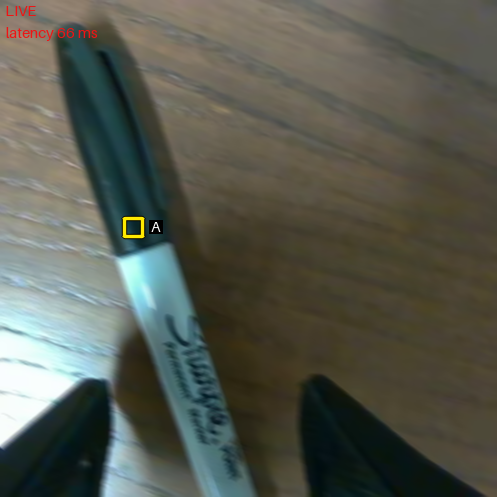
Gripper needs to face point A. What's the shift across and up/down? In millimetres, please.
left: 14, up: 36
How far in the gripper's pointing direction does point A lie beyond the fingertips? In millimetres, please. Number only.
15
